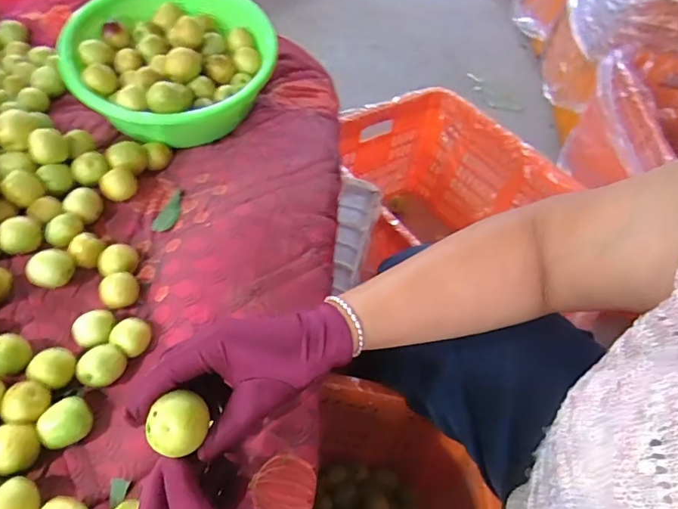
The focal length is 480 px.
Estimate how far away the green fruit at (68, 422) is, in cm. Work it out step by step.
Opposite edges: (39, 440), (89, 407)
Actual span ≈ 5.1 cm
Span in the image = √((89 − 39)² + (440 − 407)²) = 60 px
Depth = focal length × actual span ÷ span in the image = 480 × 5.1 ÷ 60 = 40.8 cm
